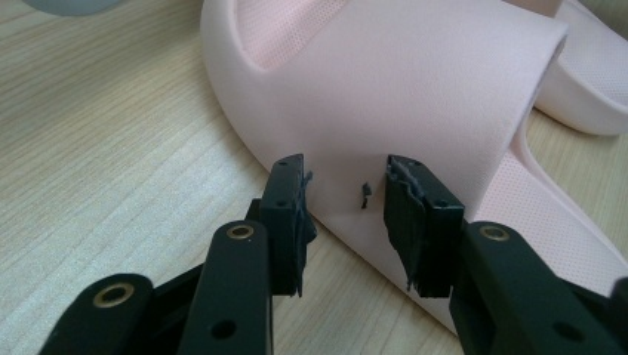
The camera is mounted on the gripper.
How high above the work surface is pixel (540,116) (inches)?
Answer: 0
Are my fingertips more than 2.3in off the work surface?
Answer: no
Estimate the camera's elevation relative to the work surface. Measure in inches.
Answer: 5
